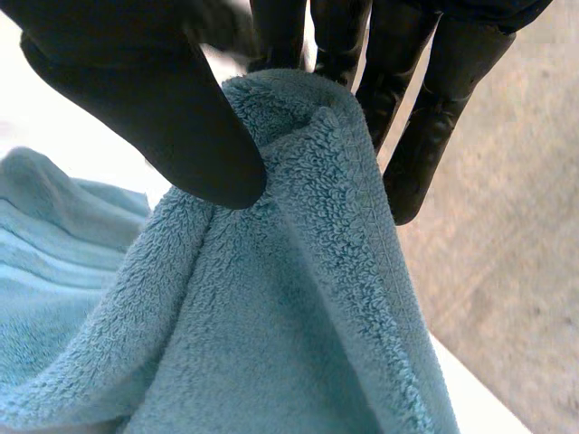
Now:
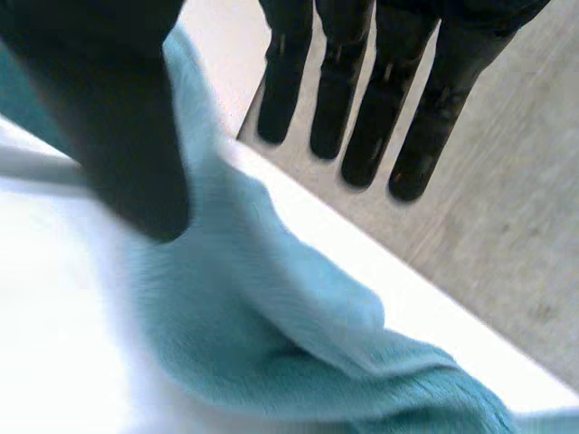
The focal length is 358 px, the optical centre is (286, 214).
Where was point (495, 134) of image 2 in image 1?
[533, 215]
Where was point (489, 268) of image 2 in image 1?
[517, 350]
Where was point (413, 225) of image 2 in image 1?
[441, 293]
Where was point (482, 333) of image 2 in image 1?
[505, 419]
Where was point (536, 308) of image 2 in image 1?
[565, 403]
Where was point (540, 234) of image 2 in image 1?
[574, 325]
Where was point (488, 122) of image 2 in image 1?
[527, 202]
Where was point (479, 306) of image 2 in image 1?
[502, 388]
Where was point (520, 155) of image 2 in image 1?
[558, 239]
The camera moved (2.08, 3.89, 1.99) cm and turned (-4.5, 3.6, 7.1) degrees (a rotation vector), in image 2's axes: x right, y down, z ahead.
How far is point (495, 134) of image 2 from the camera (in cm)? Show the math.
In image 1: (533, 215)
Lens distortion: small
Without the rotation = (533, 215) rotated by (4.5, -3.6, -7.1) degrees = (499, 159)
Disparity in y = 159 − 134 = 25 px
Pixels from centre = 159 − 214 = -55 px
Depth = (focal length × move down − pixels from centre × move ahead) / disparity = (358 × 3.89 − (-55) × 1.99) / 25 = (1392.62 − (-109.45)) / 25 = 1502.07 / 25 = 60.1 cm
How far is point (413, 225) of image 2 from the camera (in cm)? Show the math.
In image 1: (441, 293)
Lens distortion: small
Without the rotation = (441, 293) rotated by (4.5, -3.6, -7.1) degrees = (420, 245)
Disparity in y = 245 − 225 = 20 px
Pixels from centre = 245 − 214 = 31 px
Depth = (focal length × move down − pixels from centre × move ahead) / disparity = (358 × 3.89 − 31 × 1.99) / 20 = (1392.62 − 61.69) / 20 = 1330.93 / 20 = 66.5 cm
